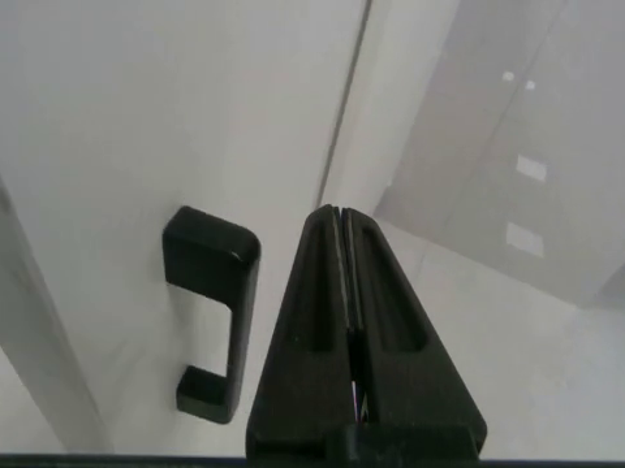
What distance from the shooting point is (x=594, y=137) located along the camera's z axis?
907 mm

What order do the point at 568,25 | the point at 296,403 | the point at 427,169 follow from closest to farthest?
the point at 296,403 → the point at 568,25 → the point at 427,169

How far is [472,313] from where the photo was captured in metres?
1.07

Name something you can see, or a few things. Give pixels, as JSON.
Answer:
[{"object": "black handle", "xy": [241, 311]}]

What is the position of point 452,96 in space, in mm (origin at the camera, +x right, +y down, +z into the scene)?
(321, -314, 982)

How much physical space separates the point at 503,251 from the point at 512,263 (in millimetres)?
44

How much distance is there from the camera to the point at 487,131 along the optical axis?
0.99m

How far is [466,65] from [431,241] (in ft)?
1.61

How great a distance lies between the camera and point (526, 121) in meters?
0.95

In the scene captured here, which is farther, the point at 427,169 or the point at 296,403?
the point at 427,169

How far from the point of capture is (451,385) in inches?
2.92

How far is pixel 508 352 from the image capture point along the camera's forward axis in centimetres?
100.2

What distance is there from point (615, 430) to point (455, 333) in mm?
369

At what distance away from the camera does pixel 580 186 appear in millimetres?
977

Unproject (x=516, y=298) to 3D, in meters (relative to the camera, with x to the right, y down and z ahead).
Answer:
(0.546, 0.174, 1.147)

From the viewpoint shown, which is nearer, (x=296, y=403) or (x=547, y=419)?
(x=296, y=403)

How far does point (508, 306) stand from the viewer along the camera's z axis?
1.12 metres

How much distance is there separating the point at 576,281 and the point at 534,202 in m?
0.26
